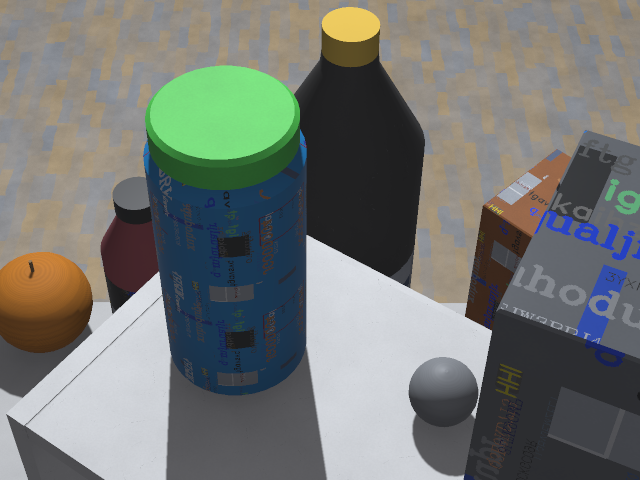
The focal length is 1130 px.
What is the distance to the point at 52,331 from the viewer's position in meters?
0.78

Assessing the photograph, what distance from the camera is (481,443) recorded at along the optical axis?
12.21 inches

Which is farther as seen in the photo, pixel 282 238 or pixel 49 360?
pixel 49 360

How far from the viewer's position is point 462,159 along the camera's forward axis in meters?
1.88

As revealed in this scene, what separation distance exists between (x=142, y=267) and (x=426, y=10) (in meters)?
1.55

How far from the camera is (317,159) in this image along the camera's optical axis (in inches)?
23.76

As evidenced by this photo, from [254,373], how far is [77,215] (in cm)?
135.2

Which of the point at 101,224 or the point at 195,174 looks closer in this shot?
the point at 195,174

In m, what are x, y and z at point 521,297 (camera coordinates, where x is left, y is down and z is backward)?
(-0.049, 0.014, -0.273)

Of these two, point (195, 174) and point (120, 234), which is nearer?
point (195, 174)

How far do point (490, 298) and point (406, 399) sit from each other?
0.22m

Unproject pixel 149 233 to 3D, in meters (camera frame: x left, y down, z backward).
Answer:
(0.108, -0.004, -0.720)

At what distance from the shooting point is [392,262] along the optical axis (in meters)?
0.66

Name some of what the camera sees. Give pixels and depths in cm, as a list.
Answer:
- ball (443, 392): 46.9 cm

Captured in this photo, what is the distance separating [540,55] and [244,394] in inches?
66.67

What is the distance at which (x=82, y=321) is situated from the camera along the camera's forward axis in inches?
31.50

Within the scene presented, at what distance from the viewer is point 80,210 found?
1.79 metres

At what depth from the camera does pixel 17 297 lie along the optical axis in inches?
30.58
